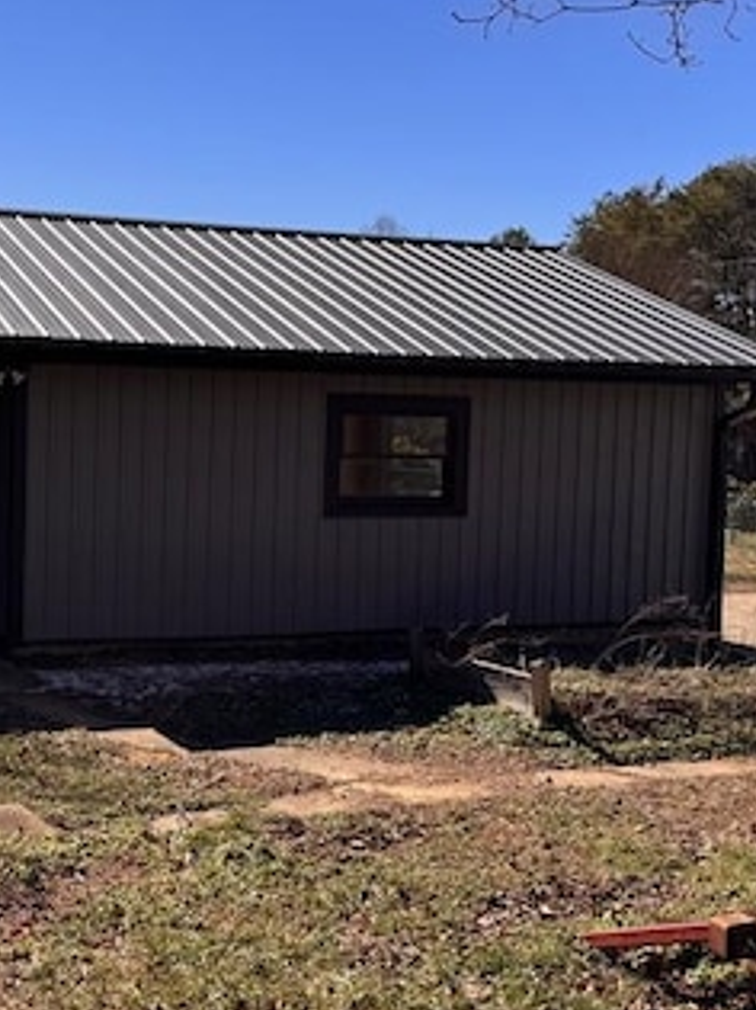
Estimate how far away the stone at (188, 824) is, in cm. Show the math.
Edge pixels: (146, 829), (229, 813)
Real size ≈ 36.8 cm
Size in pixels = √((229 − 146)² + (829 − 813)²) = 85 px
Focal length ≈ 1480 px
Distance = focal length × real size ÷ size in pixels = 1480 × 36.8 ÷ 85 = 640.8 cm
